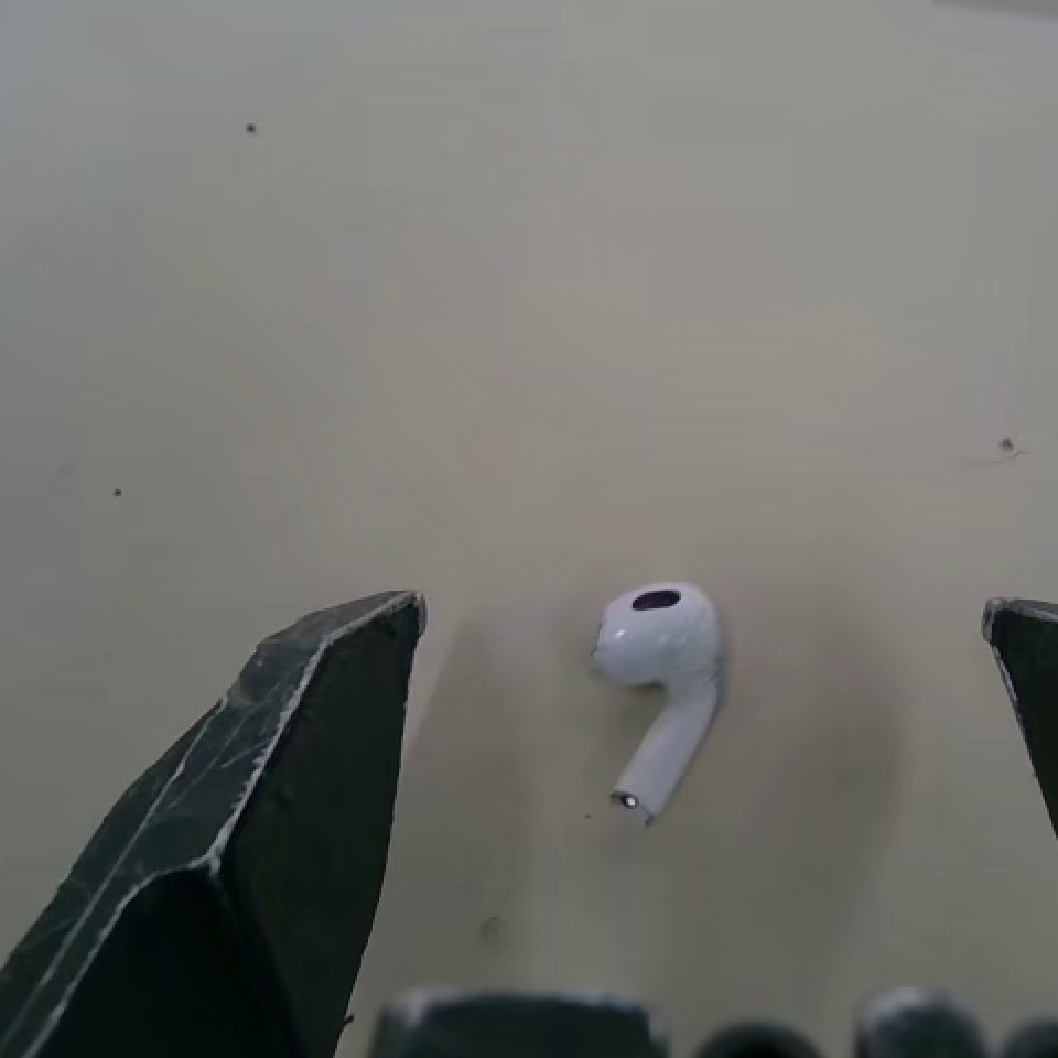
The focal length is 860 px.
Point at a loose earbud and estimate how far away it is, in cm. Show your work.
Position in the image: (655, 664)
Opposite edges: (648, 584), (678, 785)
Apparent size = √((678 - 648)² + (785 - 584)²) = 203 px
True size ≈ 2.7 cm
Distance = focal length × true size / apparent size = 860 × 2.7 / 203 = 11.4 cm
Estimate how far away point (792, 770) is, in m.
0.107
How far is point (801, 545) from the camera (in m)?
0.124
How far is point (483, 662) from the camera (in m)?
0.112
